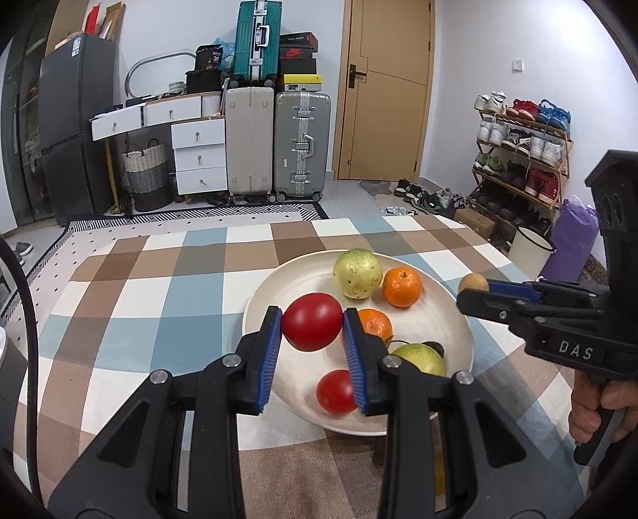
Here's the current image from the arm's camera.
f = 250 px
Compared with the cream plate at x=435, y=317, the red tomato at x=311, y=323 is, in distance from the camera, closer.
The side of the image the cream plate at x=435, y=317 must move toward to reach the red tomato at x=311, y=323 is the left.
